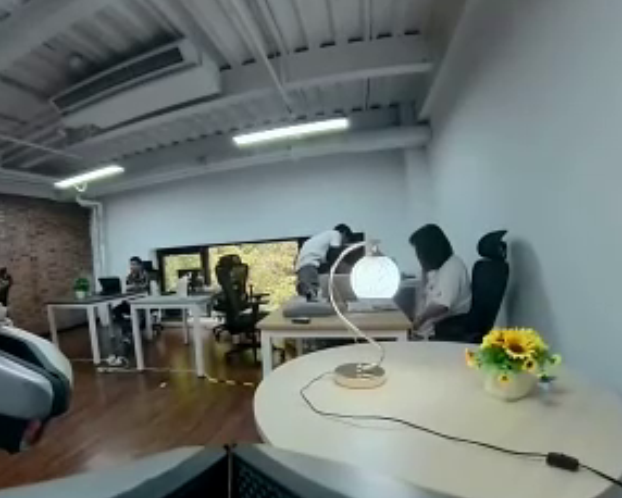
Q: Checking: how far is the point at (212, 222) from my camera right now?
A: 4.47m.
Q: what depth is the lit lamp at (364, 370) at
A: It's 0.92m away.
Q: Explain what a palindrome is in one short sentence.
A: A palindrome is a word or phrase that reads the same forwards and backwards.
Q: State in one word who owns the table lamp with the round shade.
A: Unknown
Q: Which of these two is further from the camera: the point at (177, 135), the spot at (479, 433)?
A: The point at (177, 135) sits farther back.
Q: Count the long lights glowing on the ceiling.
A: Two ceiling lights
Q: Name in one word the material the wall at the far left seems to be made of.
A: Brick
